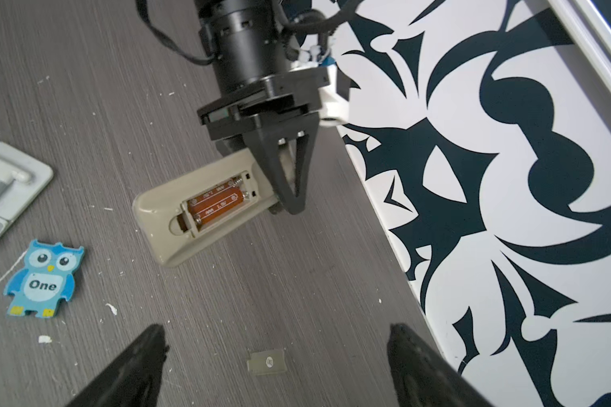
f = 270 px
Which half of the photo should I crop off to keep the blue owl card located at (41, 284), left or right? -> Right
If a marble started at the blue owl card located at (41, 284) and rolled straight toward the left edge of the photo, would it cross the photo's centre line? -> No
